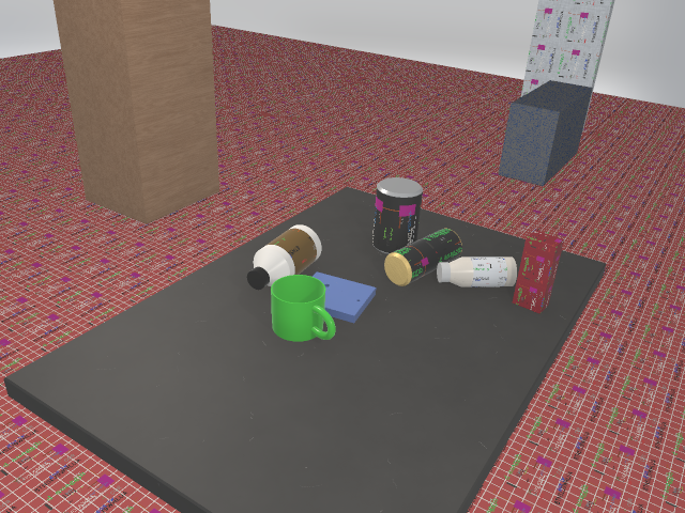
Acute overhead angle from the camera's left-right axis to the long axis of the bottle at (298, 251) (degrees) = 62
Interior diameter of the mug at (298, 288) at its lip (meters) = 0.068
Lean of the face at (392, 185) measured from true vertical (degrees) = 90
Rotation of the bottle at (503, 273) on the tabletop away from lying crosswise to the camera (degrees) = 6
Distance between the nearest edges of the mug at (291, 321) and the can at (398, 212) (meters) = 0.211
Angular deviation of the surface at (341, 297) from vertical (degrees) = 90
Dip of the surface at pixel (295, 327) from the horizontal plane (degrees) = 88
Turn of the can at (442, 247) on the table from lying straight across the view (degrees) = 45
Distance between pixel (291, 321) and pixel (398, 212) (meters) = 0.287
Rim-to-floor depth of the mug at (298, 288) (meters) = 0.057
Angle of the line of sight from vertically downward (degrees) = 61
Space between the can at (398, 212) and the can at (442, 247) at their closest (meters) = 0.021
